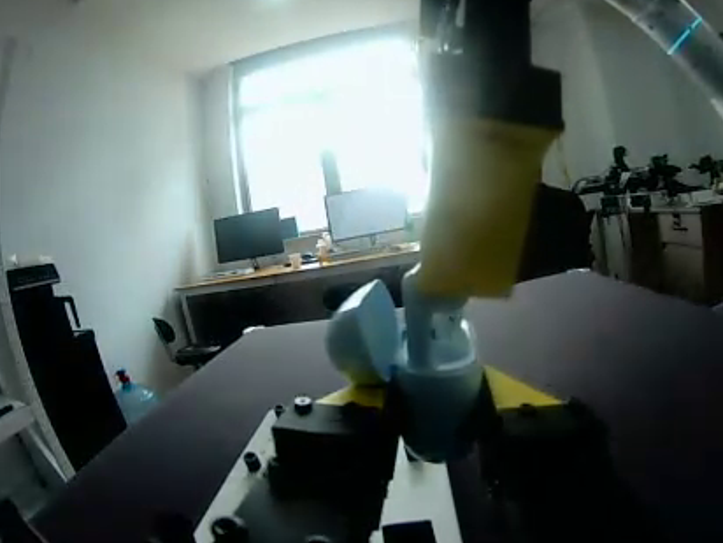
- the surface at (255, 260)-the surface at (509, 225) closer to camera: the surface at (509, 225)
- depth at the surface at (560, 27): 2.13 meters
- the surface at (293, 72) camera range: 2.62 meters
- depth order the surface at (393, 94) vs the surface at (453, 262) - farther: the surface at (393, 94)
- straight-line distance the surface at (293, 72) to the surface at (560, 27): 2.19 meters
